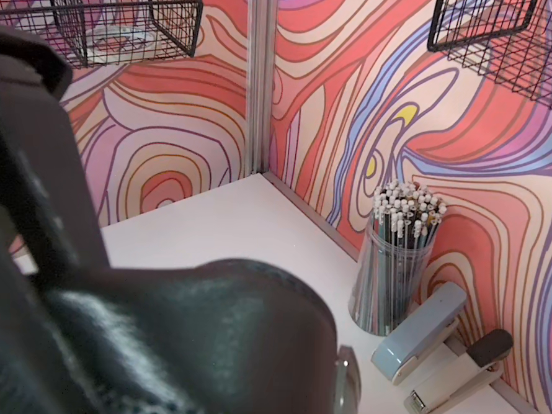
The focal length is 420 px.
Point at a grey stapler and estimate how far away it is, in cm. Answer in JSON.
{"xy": [428, 326], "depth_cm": 52.5}
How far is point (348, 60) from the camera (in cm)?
62.3
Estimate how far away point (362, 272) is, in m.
0.546
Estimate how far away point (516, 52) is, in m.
0.444
